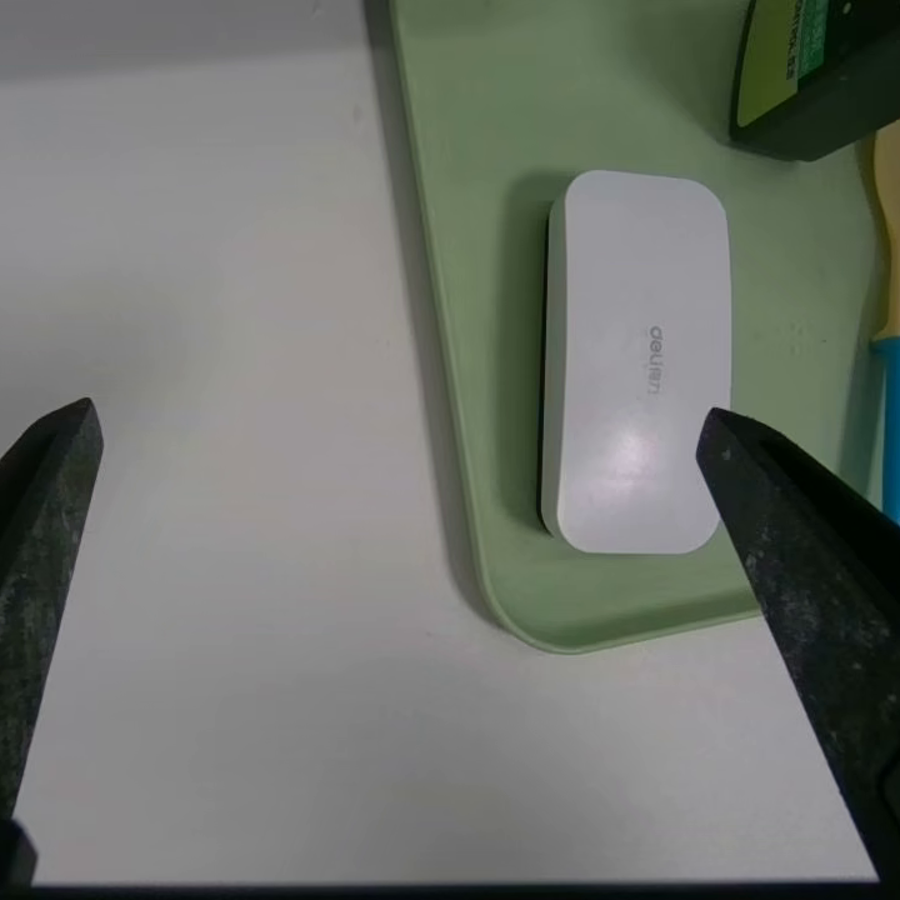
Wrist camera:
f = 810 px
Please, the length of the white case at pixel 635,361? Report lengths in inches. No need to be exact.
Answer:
5 inches
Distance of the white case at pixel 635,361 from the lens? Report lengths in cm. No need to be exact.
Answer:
26 centimeters
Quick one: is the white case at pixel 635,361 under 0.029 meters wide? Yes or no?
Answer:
No
